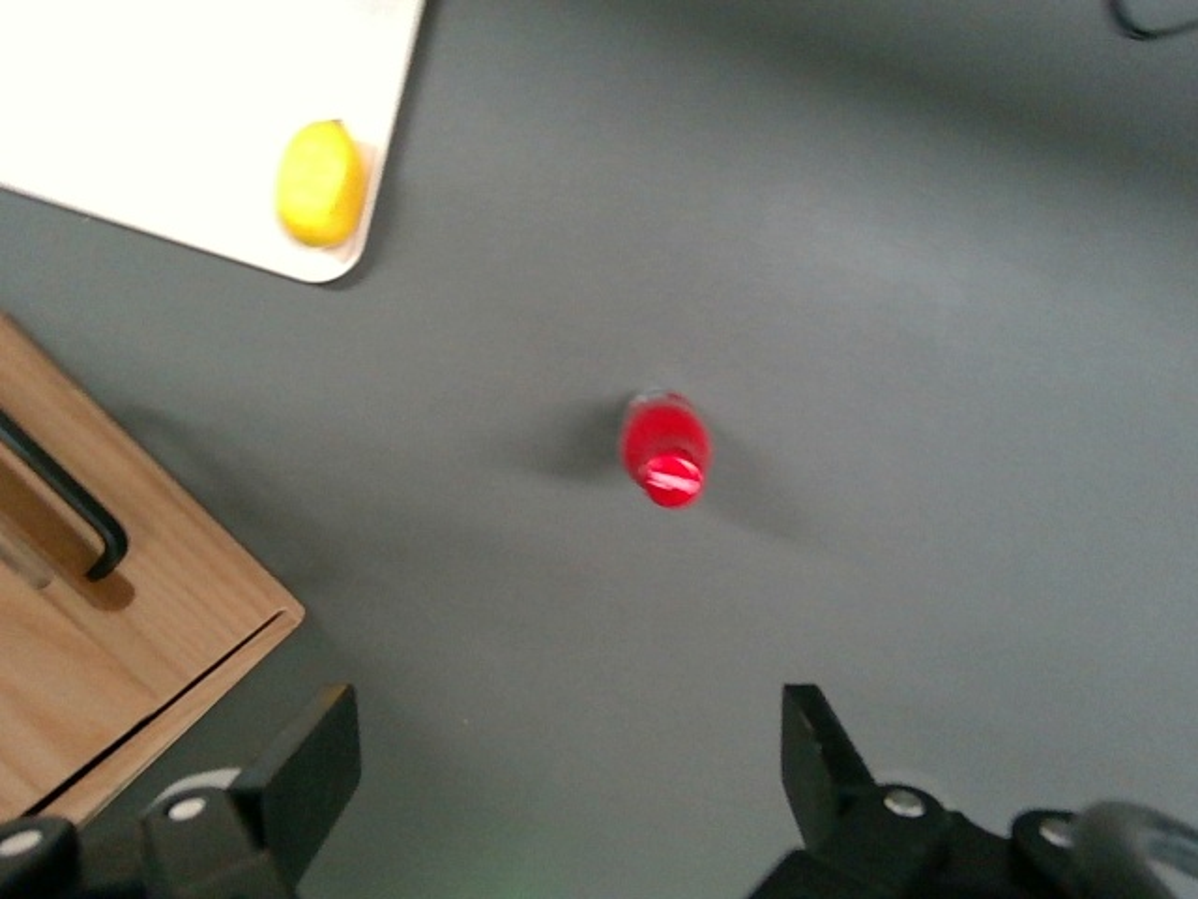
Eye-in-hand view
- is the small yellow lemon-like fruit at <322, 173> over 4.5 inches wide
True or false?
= False.
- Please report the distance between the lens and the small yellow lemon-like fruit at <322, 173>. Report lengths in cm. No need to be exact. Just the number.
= 46
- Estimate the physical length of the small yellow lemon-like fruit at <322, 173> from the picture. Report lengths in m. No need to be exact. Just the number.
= 0.08
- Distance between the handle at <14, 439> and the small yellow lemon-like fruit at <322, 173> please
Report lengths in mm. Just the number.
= 239
